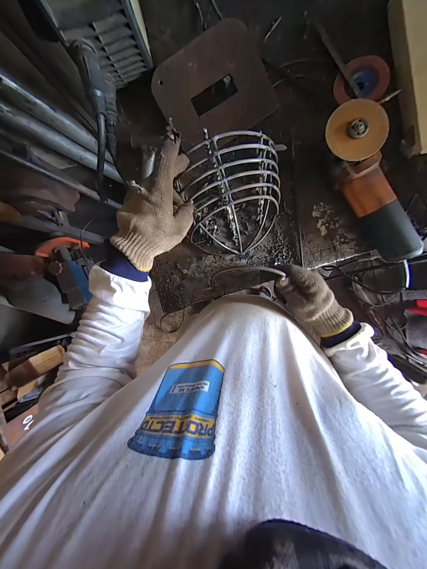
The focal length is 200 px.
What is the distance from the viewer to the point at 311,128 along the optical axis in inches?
16.37

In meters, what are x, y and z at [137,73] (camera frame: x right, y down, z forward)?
(-0.154, -0.425, 0.397)

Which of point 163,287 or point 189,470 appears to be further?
point 163,287

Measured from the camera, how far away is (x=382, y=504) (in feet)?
0.449

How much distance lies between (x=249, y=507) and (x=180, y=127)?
22.13 inches

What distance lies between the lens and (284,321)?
1.068 ft

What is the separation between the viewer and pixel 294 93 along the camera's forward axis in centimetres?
41.5

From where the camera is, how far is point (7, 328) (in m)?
1.241

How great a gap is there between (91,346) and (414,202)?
0.631m

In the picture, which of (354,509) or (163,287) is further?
(163,287)

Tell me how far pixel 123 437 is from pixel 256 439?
0.371 feet

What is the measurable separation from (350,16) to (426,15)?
131 millimetres

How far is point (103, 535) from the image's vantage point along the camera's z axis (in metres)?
0.121

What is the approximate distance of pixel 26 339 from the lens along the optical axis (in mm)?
1347

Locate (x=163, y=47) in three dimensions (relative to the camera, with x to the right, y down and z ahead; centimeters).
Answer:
(-10.9, -51.2, 42.6)

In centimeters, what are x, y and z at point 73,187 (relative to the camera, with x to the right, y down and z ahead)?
(-68.5, -47.4, 96.4)

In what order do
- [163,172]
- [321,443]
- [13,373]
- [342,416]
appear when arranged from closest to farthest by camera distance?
[321,443] → [342,416] → [163,172] → [13,373]

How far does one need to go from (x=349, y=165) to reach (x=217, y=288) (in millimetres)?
327

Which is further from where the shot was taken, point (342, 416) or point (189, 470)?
point (342, 416)

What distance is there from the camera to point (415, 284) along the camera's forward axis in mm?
1190

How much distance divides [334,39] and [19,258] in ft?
4.190

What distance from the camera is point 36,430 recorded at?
7.91 inches

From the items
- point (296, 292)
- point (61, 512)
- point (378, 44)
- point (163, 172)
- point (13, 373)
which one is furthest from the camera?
point (13, 373)
